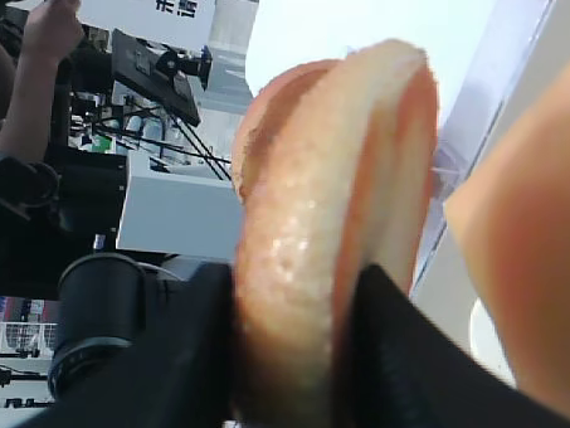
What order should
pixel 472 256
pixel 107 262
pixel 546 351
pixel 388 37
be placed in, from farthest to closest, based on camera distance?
pixel 107 262, pixel 388 37, pixel 472 256, pixel 546 351

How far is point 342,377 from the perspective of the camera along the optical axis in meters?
0.101

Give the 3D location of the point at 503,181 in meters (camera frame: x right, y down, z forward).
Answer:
(0.061, -0.009, 0.172)

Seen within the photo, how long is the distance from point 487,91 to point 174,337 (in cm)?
21.8

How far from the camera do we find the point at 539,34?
21.4 cm

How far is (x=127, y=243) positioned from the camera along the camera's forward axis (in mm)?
947

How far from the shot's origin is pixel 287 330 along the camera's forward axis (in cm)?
9.3

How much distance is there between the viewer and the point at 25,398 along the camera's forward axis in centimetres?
369.1

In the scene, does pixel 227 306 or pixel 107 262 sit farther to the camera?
pixel 107 262

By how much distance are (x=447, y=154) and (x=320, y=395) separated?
220 mm

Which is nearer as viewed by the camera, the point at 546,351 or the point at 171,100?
the point at 546,351

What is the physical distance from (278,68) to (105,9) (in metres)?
2.488

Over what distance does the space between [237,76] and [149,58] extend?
0.643ft

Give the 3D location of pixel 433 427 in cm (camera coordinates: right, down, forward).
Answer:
(1.6, 2.2, 6.7)

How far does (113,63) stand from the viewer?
1125 millimetres

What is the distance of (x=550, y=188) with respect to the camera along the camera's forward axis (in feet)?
0.514

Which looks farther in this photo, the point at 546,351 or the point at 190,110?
the point at 190,110

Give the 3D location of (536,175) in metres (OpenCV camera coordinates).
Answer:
(0.066, -0.010, 0.161)

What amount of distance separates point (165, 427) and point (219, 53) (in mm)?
1249

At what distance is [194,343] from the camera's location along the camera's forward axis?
0.290ft

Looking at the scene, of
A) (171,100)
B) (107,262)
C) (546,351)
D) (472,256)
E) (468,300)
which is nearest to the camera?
(546,351)

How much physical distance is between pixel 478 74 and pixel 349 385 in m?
0.208

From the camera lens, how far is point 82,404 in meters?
0.073
